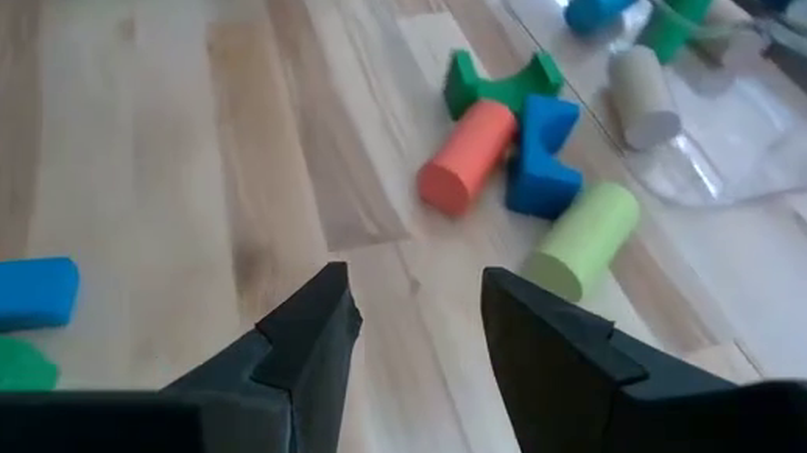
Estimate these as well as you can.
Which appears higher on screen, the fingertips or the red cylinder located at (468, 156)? the red cylinder located at (468, 156)
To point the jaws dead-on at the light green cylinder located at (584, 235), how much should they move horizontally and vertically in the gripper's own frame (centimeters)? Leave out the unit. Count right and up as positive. 8.3, -3.9
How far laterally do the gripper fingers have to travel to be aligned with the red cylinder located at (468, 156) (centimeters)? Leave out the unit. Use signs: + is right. 3.5
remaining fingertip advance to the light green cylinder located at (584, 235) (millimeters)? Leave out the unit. 108
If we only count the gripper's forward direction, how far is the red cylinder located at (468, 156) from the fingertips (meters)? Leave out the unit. 0.142
